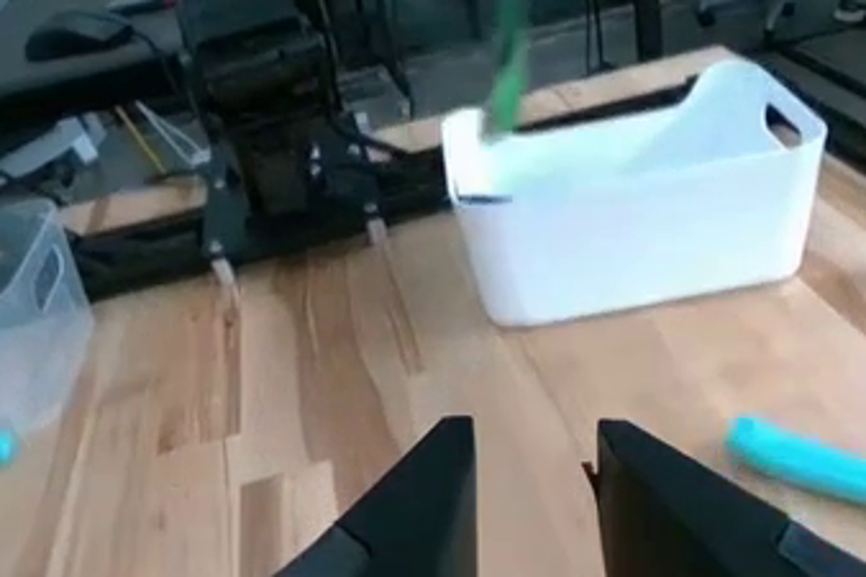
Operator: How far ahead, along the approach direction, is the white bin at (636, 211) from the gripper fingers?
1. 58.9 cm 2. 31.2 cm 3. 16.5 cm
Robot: 2. 31.2 cm
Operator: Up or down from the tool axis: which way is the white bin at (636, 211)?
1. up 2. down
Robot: 2. down
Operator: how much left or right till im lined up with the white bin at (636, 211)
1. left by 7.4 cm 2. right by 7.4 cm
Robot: 2. right by 7.4 cm
